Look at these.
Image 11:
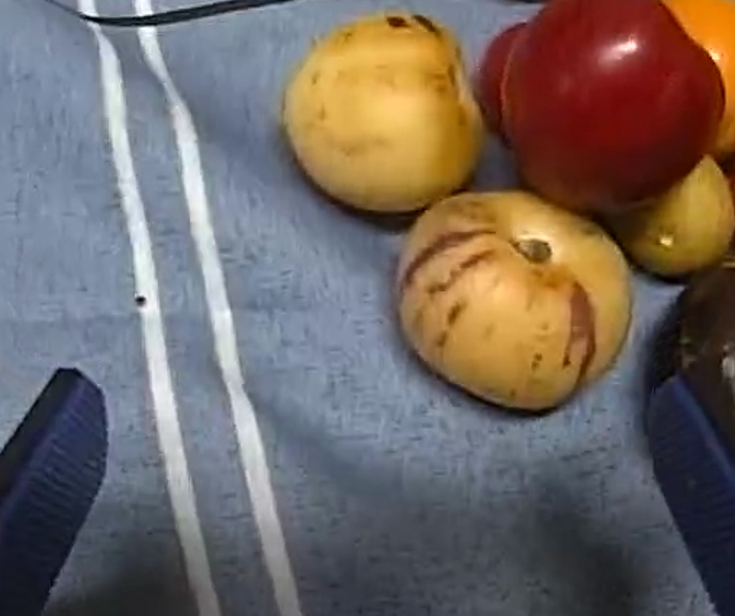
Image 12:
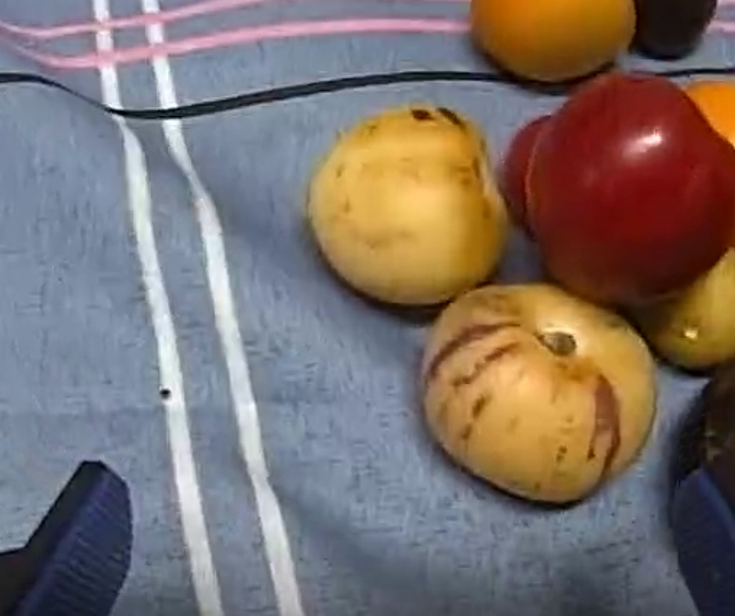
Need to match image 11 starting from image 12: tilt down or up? down
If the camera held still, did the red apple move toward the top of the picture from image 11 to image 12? no
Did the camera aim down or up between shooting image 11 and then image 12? up
